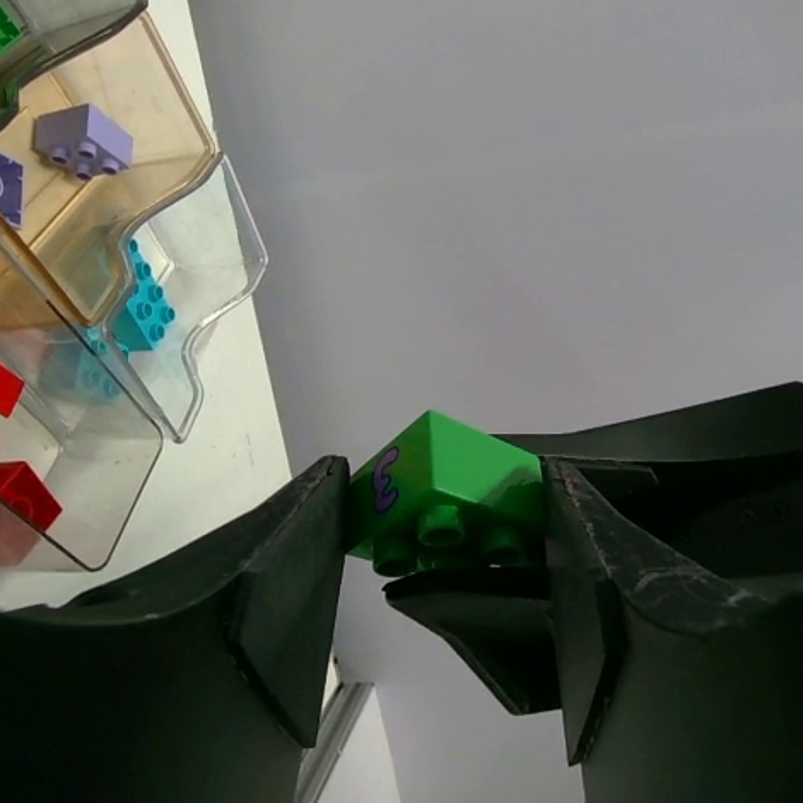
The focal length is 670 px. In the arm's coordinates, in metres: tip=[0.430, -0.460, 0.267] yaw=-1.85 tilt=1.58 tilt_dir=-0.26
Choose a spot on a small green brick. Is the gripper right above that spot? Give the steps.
Small green brick: pixel (451, 496)
Where the gripper would land: (446, 474)
Offset right in the picture ~ -0.015 m
Offset up in the picture ~ -0.016 m
Picture right, in the arm's axes = (cos(yaw), sin(yaw)) = (cos(-1.85), sin(-1.85)) = (-0.276, -0.961)
Picture up, in the arm's axes = (-sin(yaw), cos(yaw)) = (0.961, -0.276)
Move = offset right * picture right + offset up * picture up = -0.015 * (-0.276, -0.961) + (-0.016) * (0.961, -0.276) = (-0.011, 0.019) m
Target = tip + move = (0.430, -0.460) + (-0.011, 0.019) = (0.419, -0.441) m
Distance to move = sqrt((-0.011)**2 + 0.019**2) = 0.022 m
Lined up (within 0.02 m)? 0.022 >= 0.02, so no
